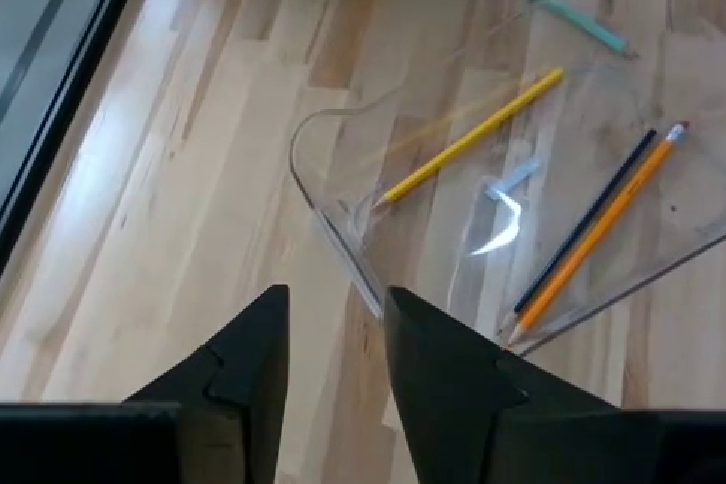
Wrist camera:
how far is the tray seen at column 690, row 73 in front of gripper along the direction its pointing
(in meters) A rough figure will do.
0.26 m.
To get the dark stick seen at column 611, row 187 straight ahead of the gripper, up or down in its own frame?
Down.
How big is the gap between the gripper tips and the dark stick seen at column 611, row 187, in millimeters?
300 mm.
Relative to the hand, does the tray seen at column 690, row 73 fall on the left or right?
Right.
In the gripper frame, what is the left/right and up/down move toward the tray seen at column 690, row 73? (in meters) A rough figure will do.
Right by 0.27 m, up by 0.04 m.
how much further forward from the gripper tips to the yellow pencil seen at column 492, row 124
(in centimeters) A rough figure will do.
27 cm.
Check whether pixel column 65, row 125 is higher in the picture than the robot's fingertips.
Yes.
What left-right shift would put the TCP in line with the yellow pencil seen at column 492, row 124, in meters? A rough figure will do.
Right by 0.13 m.
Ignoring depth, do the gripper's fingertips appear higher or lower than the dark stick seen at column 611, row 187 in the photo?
Lower.
